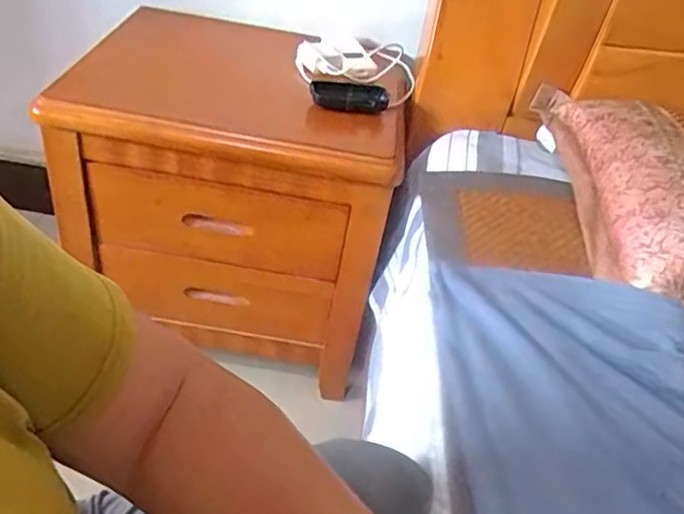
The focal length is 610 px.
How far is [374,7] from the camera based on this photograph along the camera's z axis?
1084 mm

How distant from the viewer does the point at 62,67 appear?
3.803 feet

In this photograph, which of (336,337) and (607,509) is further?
(336,337)

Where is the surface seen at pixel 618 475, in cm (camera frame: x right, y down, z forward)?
(21.0, 16.6, 46.1)

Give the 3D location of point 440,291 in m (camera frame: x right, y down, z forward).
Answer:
(0.097, 0.034, 0.601)

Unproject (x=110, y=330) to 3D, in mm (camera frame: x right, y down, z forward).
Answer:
(-114, 36, 297)

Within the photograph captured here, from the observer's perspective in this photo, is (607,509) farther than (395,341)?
No

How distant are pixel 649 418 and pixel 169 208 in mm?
660

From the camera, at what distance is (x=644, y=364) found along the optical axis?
538 mm

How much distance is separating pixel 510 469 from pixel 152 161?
0.609 meters

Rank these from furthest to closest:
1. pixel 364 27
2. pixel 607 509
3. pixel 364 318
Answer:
pixel 364 27
pixel 364 318
pixel 607 509

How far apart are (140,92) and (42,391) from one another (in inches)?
38.65

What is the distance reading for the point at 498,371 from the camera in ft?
1.727

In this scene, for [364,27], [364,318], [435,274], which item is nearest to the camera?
[435,274]

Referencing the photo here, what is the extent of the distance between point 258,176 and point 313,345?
0.338 m

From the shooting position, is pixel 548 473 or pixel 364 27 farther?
pixel 364 27

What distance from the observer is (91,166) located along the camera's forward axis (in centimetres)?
83.9

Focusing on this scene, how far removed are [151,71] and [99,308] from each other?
95.2cm

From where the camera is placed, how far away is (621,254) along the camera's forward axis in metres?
0.630

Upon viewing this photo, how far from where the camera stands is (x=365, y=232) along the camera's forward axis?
877mm

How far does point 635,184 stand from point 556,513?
0.374 metres

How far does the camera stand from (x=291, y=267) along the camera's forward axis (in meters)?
0.920

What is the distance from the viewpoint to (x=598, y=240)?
66.6 centimetres
